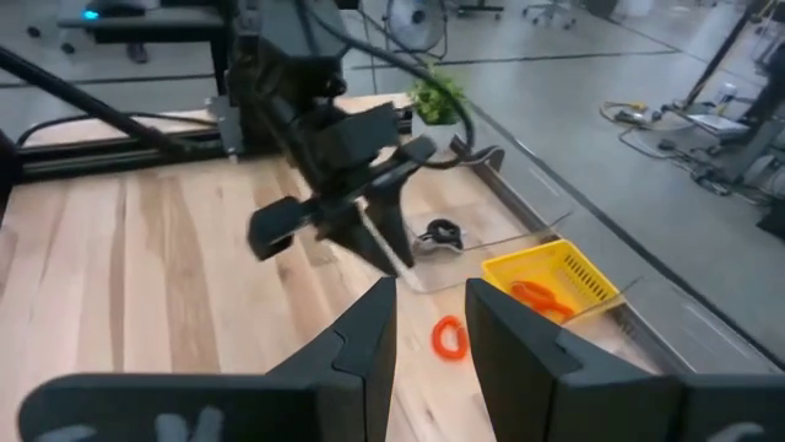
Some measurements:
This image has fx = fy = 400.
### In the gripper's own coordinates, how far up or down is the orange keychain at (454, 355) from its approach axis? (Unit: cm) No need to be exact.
down 25 cm

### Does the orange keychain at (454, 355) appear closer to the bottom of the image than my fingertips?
yes

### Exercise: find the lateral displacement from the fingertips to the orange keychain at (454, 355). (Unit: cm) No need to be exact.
right 6 cm

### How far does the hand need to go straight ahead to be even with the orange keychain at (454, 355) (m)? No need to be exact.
0.29 m

